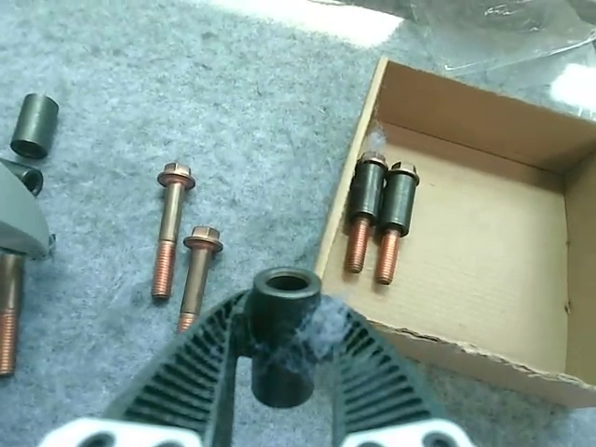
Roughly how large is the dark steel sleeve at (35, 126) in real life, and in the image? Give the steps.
Real size ≈ 3.7 cm
Edges: (27, 156), (45, 96)
Size in the image = √((45 - 27)² + (156 - 96)²) = 63 px
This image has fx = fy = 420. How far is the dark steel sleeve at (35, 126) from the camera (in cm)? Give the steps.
Depth = focal length × real size / size in the image = 420 × 3.7 / 63 = 24.7 cm
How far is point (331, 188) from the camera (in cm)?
25.8
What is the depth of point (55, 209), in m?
0.23
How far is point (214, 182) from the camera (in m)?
0.25
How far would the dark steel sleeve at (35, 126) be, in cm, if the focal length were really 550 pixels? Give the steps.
Depth = focal length × real size / size in the image = 550 × 3.7 / 63 = 32.3 cm
